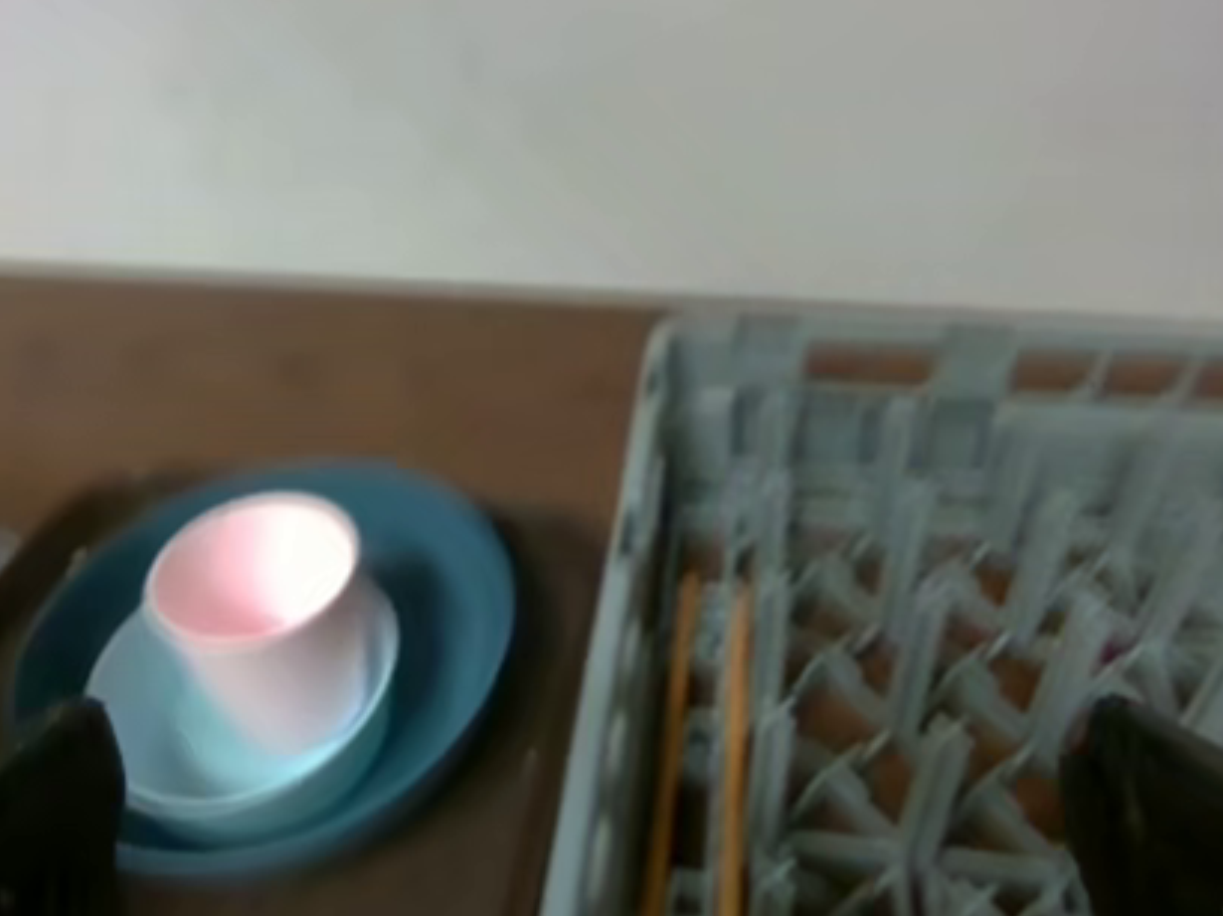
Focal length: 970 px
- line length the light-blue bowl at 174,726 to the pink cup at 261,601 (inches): 2.7
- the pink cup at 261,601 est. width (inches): 2.7
